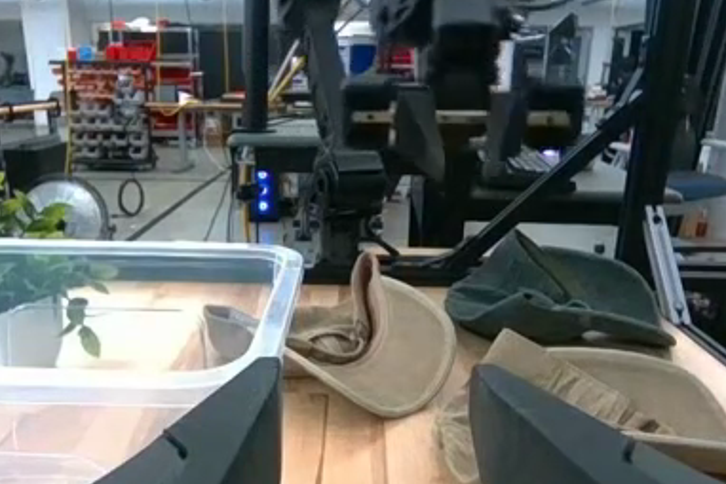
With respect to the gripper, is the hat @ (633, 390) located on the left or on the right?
Right.
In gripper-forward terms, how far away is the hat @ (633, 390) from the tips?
~27.2 cm.
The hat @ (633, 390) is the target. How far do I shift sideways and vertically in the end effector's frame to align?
Right 19.7 cm, down 15.7 cm.
